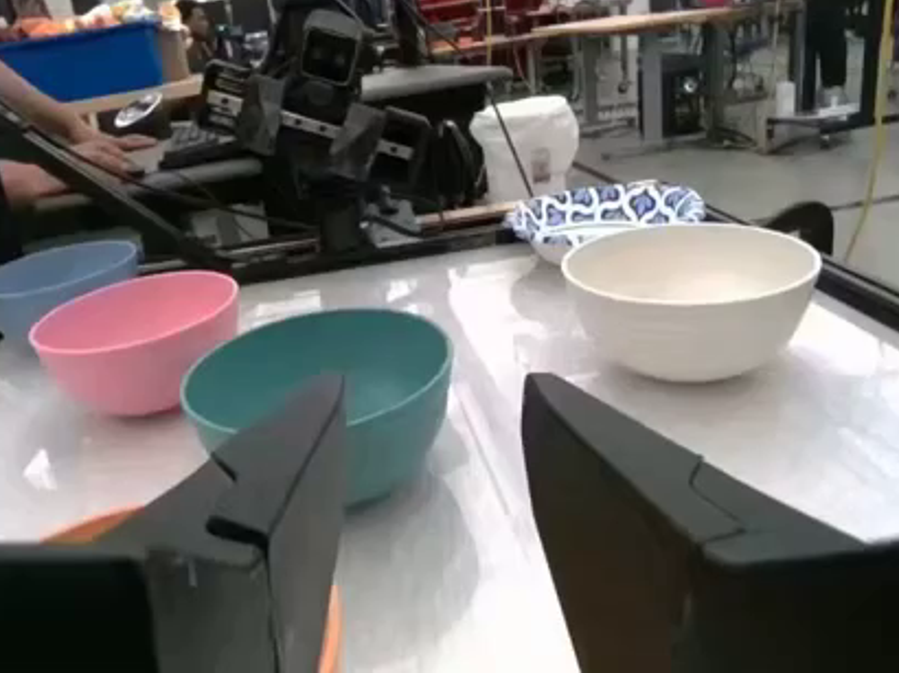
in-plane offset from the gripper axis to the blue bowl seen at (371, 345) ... left 0.3 cm and down 13.7 cm
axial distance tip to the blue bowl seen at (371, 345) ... 30.6 cm
